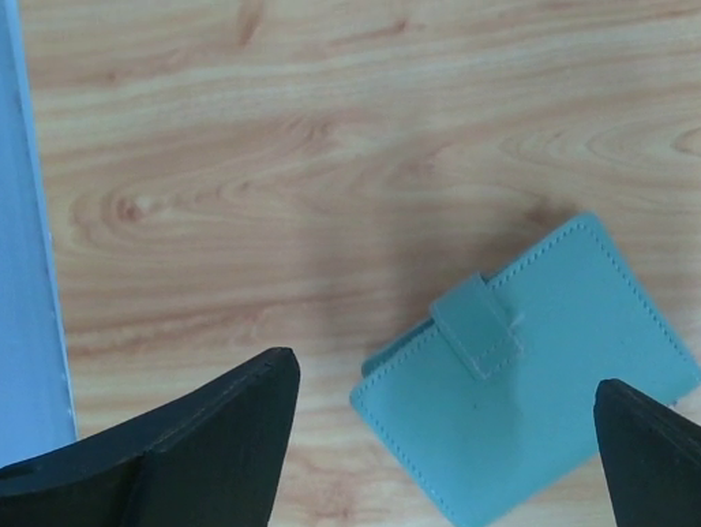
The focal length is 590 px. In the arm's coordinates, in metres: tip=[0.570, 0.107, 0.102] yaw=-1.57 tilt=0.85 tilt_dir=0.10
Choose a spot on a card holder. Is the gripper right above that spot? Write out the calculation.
Card holder: pixel (473, 392)
Spot straight below the gripper: (456, 359)
Offset right in the picture ≈ 0.006 m
Offset up in the picture ≈ -0.012 m
Picture right, in the arm's axes = (cos(yaw), sin(yaw)) = (cos(-1.57), sin(-1.57)) = (0.001, -1.000)
Picture up, in the arm's axes = (-sin(yaw), cos(yaw)) = (1.000, 0.001)
Move = offset right * picture right + offset up * picture up = 0.006 * (0.001, -1.000) + (-0.012) * (1.000, 0.001) = (-0.012, -0.006) m
Target = tip + move = (0.570, 0.107) + (-0.012, -0.006) = (0.558, 0.101) m
Length of the move = sqrt((-0.012)^2 + (-0.006)^2) = 0.013 m
Lined up (within 0.02 m)? 0.013 < 0.02, so yes
